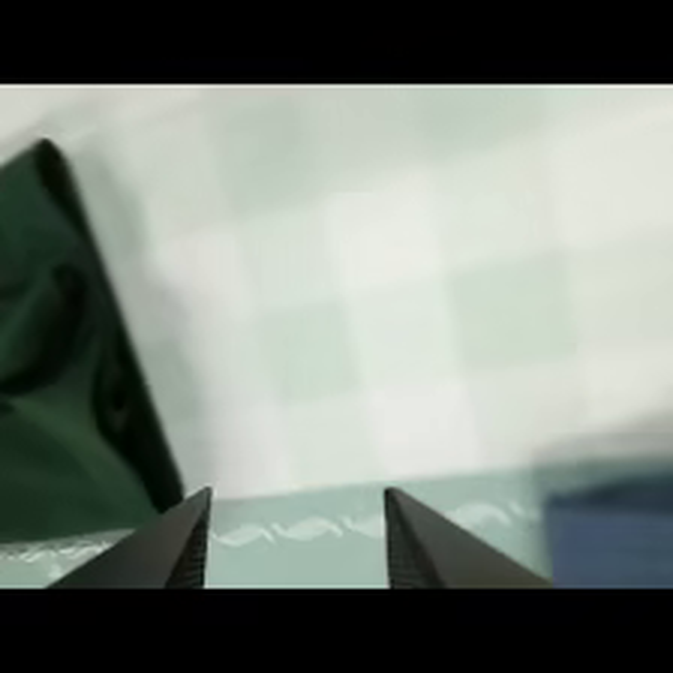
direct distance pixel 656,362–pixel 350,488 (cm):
13.4
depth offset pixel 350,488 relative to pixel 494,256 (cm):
5.4
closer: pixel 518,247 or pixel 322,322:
pixel 518,247
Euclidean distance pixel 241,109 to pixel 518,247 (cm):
12.3
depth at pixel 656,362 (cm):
24.3
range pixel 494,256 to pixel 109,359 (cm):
17.9
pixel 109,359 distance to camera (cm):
32.4
